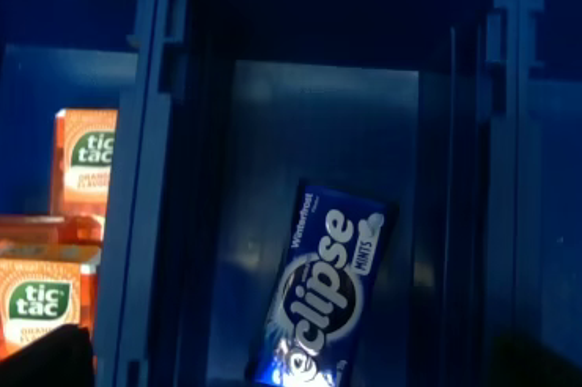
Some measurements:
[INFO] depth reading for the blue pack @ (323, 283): 0.198 metres
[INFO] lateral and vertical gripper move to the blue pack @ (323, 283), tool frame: Right: 0.009 metres and down: 0.058 metres
